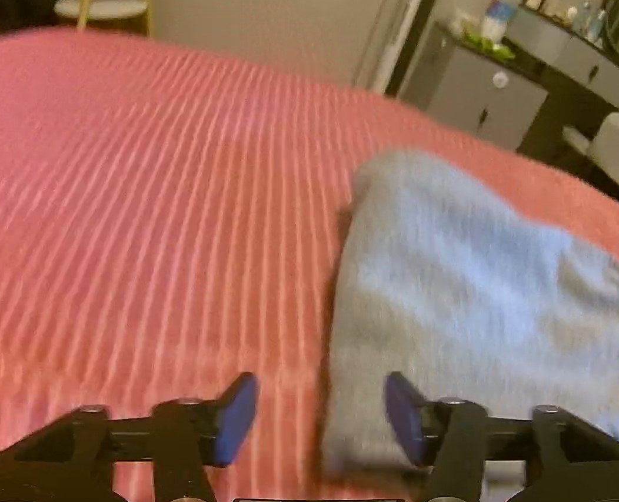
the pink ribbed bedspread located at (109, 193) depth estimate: 32.5 cm
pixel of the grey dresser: (477, 94)
